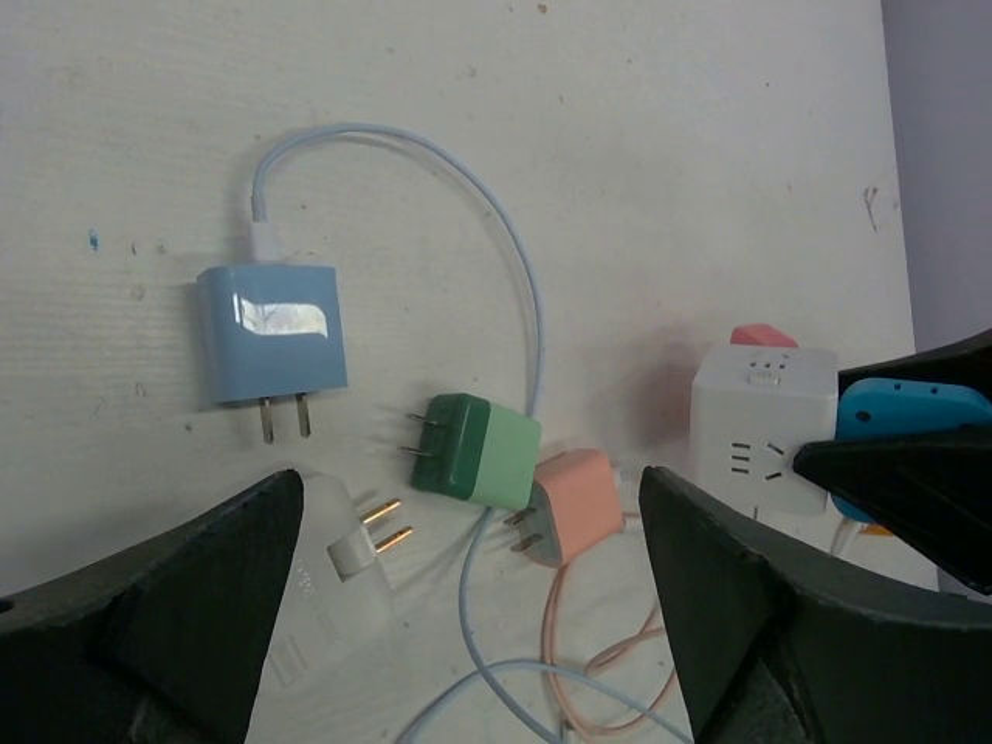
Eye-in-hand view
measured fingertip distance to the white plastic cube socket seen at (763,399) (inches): 6.3
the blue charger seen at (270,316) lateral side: left
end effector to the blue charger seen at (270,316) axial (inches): 2.4
